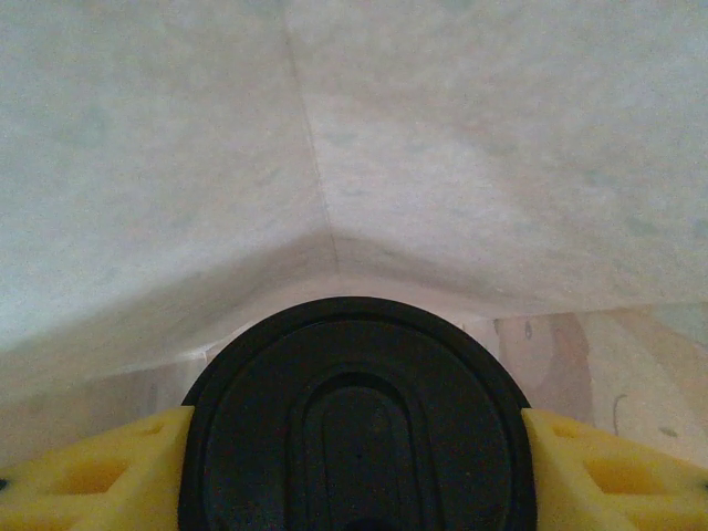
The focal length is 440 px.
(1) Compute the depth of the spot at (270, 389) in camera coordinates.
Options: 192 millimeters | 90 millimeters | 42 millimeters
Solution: 90 millimeters
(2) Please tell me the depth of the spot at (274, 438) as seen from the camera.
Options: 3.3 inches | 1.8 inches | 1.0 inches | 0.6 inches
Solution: 3.3 inches
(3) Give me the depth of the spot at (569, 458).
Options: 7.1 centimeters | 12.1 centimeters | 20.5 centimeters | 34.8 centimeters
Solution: 7.1 centimeters
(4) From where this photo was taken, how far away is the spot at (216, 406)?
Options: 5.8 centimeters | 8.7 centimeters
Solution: 8.7 centimeters
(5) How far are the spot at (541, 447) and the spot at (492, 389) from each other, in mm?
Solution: 15 millimeters
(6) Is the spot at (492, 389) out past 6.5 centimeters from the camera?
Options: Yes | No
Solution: Yes
